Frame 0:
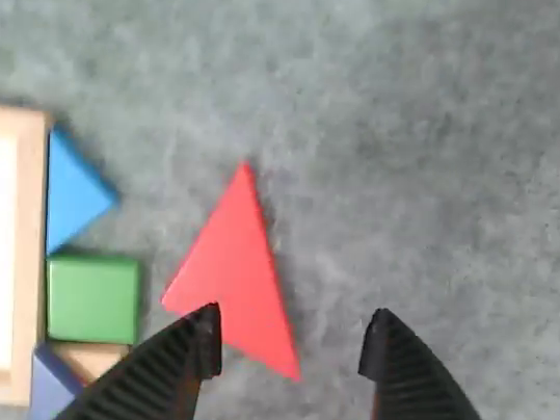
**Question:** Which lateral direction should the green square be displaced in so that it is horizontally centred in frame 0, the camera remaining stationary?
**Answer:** right

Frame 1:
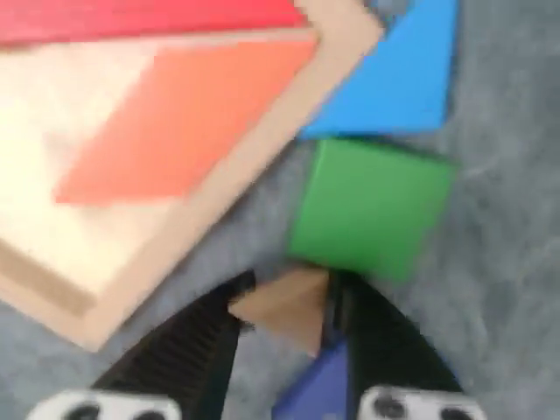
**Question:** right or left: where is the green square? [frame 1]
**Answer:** right

